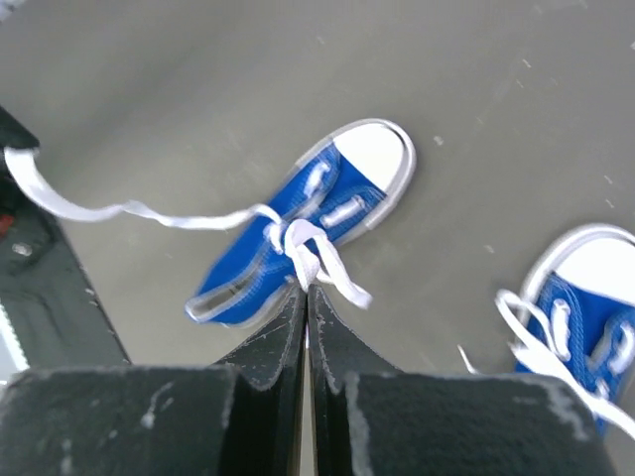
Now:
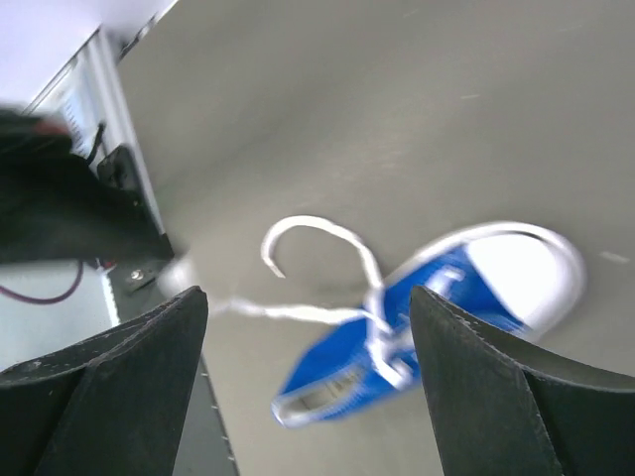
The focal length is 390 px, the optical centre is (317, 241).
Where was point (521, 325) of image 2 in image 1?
[380, 192]
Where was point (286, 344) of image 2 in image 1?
[192, 276]
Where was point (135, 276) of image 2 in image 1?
[20, 251]
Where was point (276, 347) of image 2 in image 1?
[183, 282]
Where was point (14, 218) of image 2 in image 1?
moved
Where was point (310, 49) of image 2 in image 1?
[182, 15]
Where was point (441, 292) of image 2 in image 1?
[316, 184]
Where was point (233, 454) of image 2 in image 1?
hidden
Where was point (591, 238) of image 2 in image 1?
[422, 129]
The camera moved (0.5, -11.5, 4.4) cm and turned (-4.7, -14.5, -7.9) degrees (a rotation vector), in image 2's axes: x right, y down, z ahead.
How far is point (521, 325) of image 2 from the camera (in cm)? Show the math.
In image 1: (380, 192)
Lens distortion: small
Without the rotation = (380, 192) rotated by (4.7, 14.5, 7.9) degrees = (499, 171)
Parallax in y = 171 - 325 = -154 px
Pixels from centre = 171 - 241 = -70 px
Depth = (focal length · move down - pixels from centre · move ahead) / parallax = (390 · (-11.5) - (-70) · 4.4) / (-154) = (-4485 - (-308)) / (-154) = -4177 / (-154) = 27.1 cm
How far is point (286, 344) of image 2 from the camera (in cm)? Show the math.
In image 1: (192, 276)
Lens distortion: small
Without the rotation = (192, 276) rotated by (4.7, 14.5, 7.9) degrees = (293, 233)
Parallax in y = 233 - 344 = -111 px
Pixels from centre = 233 - 241 = -8 px
Depth = (focal length · move down - pixels from centre · move ahead) / parallax = (390 · (-11.5) - (-8) · 4.4) / (-111) = (-4485 - (-35.2)) / (-111) = -4449.8 / (-111) = 40.1 cm
